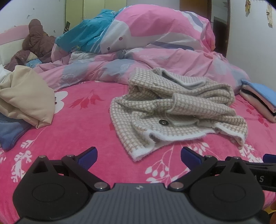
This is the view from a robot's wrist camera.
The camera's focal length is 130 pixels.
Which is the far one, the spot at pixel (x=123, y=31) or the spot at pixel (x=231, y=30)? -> spot at pixel (x=231, y=30)
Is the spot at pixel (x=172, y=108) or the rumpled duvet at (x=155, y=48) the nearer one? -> spot at pixel (x=172, y=108)
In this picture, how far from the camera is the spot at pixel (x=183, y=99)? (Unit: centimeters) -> 31.5
